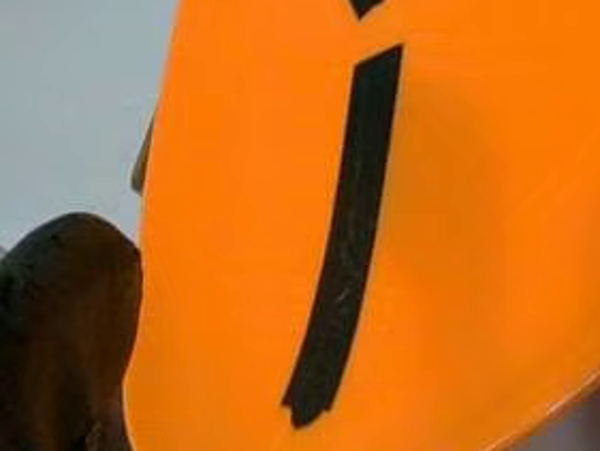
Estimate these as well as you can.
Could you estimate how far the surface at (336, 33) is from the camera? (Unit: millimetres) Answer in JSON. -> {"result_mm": 192}
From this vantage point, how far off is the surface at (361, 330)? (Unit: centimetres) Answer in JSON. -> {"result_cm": 15.1}
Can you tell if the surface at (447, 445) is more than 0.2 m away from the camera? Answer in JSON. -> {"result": false}
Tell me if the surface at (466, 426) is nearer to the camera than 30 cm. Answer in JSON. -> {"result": true}
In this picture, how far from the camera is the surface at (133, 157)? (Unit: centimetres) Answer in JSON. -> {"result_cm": 31.4}
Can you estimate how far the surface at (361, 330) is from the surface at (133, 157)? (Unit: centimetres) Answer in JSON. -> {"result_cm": 18.2}
